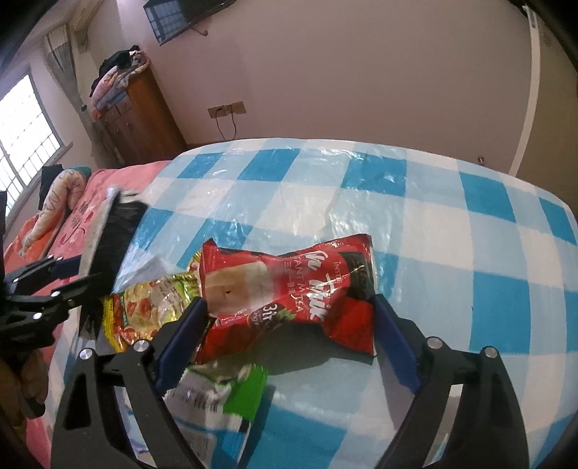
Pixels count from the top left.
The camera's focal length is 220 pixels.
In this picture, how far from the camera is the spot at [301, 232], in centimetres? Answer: 17 centimetres.
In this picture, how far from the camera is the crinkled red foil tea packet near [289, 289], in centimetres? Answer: 11 centimetres.
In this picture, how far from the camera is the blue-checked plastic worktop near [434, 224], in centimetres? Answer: 14 centimetres.
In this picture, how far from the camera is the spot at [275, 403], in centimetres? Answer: 10 centimetres.
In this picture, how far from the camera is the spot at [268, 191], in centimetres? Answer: 20 centimetres.
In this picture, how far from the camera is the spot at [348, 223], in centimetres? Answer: 16 centimetres.
